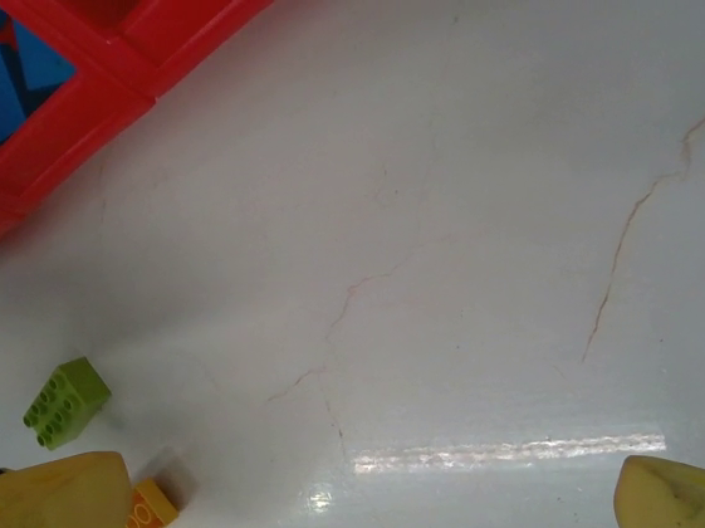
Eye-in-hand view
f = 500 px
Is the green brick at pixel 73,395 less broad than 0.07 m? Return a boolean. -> true
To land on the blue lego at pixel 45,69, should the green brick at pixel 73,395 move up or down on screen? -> up
